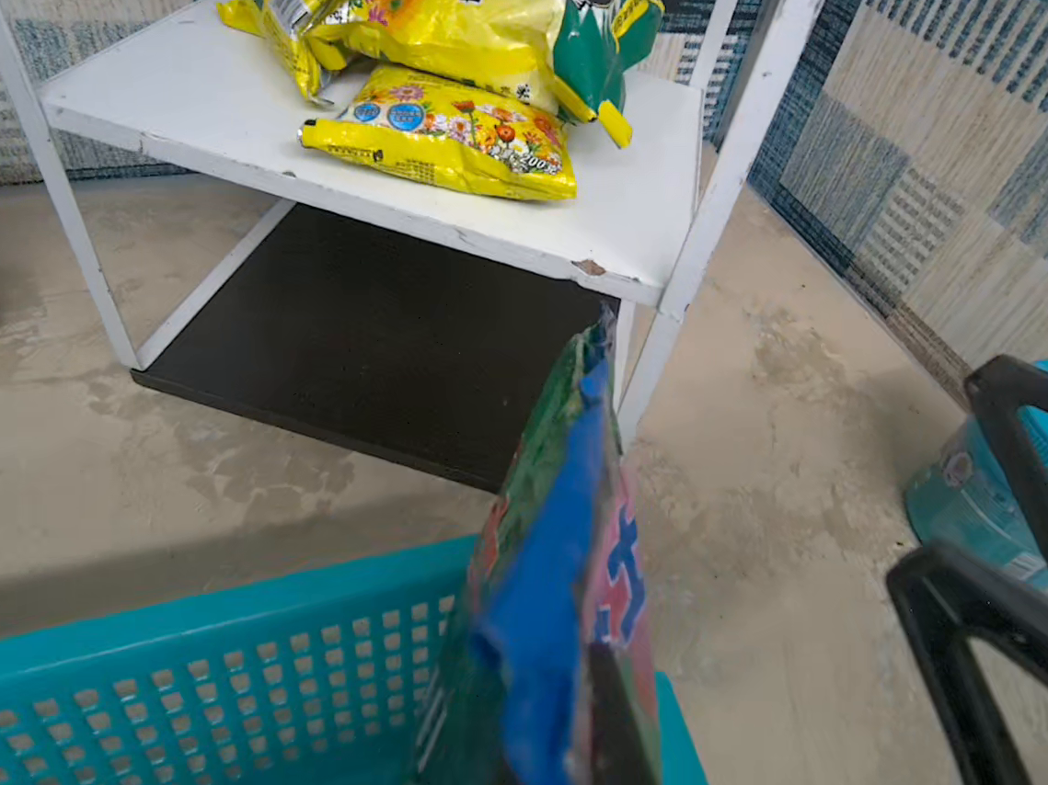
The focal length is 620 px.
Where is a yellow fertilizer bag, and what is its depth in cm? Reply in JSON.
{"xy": [425, 128], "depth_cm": 24.7}
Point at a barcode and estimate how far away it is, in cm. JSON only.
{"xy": [290, 9], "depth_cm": 27.2}
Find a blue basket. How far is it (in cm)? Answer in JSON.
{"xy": [179, 745], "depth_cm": 22.0}
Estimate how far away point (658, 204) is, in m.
0.29
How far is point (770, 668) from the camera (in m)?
0.33
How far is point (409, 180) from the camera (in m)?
0.26
